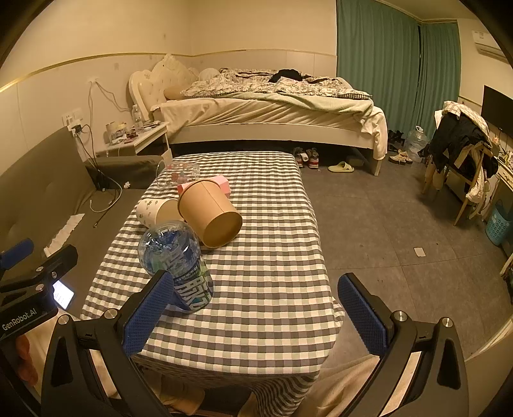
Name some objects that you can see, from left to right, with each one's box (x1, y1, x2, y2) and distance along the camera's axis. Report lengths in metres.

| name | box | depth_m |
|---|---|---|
| white nightstand | [95, 122, 170, 157] | 1.060 |
| white bed | [129, 55, 387, 175] | 1.398 |
| clear plastic container | [131, 104, 144, 134] | 1.033 |
| white paper cup | [136, 199, 183, 228] | 0.303 |
| clear plastic container | [138, 221, 213, 312] | 0.188 |
| clear plastic container | [157, 160, 200, 189] | 0.420 |
| pink box | [177, 175, 231, 197] | 0.389 |
| brown paper bucket | [178, 179, 242, 248] | 0.294 |
| green slipper | [328, 161, 354, 173] | 1.580 |
| clear plastic container | [404, 126, 429, 162] | 1.764 |

